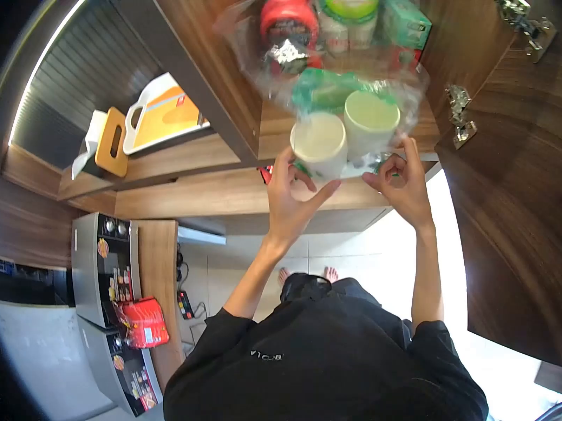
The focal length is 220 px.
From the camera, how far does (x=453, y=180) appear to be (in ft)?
0.896

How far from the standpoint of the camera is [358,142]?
0.260m

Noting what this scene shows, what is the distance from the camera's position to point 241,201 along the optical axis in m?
0.874

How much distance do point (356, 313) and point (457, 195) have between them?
0.329 m

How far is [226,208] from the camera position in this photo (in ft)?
2.931

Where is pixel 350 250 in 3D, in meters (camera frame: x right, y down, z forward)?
(0.496, 0.293, 1.481)

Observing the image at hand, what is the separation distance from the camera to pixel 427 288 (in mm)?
292

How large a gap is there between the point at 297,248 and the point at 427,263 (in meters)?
1.238

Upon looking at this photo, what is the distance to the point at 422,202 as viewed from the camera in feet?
0.845

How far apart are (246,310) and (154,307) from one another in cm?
70.5

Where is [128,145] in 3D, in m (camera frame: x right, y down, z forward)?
(-0.425, -0.174, 0.463)

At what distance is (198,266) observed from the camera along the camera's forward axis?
5.359ft

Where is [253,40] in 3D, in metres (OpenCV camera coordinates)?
(-0.061, -0.315, 0.306)

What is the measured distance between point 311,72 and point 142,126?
61.9 centimetres

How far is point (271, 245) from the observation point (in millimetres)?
320

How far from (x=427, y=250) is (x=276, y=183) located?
0.831 feet

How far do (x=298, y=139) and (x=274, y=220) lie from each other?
12.0cm

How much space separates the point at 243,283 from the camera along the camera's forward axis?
353 mm
